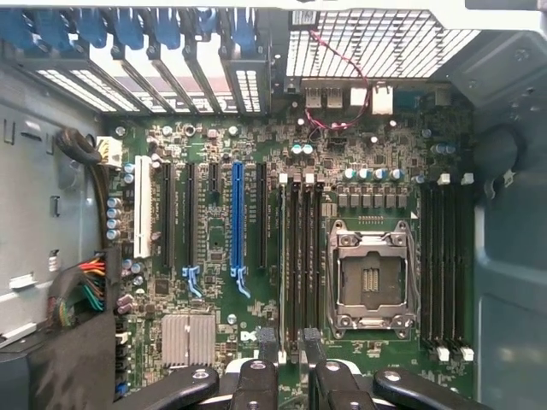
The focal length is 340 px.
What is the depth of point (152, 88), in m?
0.24
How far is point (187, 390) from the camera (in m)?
0.09
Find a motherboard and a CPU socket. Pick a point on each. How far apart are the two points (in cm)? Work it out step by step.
Motherboard: pixel (251, 224), depth ≈ 29.7 cm
CPU socket: pixel (371, 272), depth ≈ 29.4 cm
Difference in the image plane ≈ 11.3 cm
Depth difference = 29.7 − 29.4 = 0.3 cm
Distance = √(difference in the image plane² + depth difference²) = √(11.3² + 0.3²) = 11.3 cm
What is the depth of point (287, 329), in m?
0.29
